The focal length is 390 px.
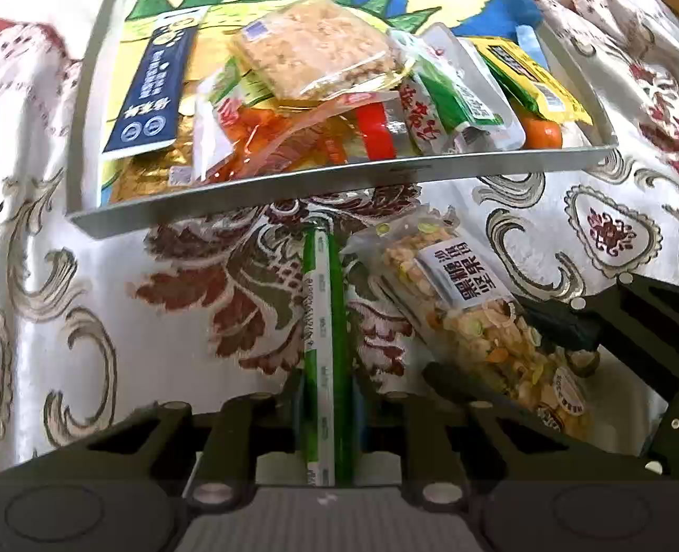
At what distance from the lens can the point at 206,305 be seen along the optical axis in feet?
0.564

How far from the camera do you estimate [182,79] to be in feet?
0.660

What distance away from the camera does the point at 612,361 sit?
0.531ft

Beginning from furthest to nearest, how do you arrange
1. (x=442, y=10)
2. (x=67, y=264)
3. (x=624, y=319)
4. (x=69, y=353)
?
(x=442, y=10), (x=67, y=264), (x=69, y=353), (x=624, y=319)

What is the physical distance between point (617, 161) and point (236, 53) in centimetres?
29.7

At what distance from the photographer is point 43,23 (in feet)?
0.632

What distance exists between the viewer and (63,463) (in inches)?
2.15

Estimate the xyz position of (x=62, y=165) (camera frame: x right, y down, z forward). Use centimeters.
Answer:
(-18.7, -7.7, 20.8)

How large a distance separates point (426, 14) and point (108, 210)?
0.287m

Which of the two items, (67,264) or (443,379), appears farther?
(67,264)

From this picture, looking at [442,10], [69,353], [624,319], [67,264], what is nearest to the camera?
[624,319]

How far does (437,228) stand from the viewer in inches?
6.82

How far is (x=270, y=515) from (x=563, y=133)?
11.31 inches

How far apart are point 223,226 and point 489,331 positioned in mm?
139

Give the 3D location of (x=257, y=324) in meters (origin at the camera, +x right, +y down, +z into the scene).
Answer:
(-0.036, 0.021, 0.169)

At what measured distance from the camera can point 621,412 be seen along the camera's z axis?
149 millimetres

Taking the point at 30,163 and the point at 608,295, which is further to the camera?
the point at 30,163

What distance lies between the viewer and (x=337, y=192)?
0.208 meters

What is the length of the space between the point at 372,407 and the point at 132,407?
0.109 metres

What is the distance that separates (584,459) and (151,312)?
176 mm

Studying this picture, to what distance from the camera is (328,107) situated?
0.154 metres

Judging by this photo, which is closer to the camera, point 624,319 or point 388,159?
point 624,319

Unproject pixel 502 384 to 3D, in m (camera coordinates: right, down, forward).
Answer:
(0.063, 0.042, 0.138)
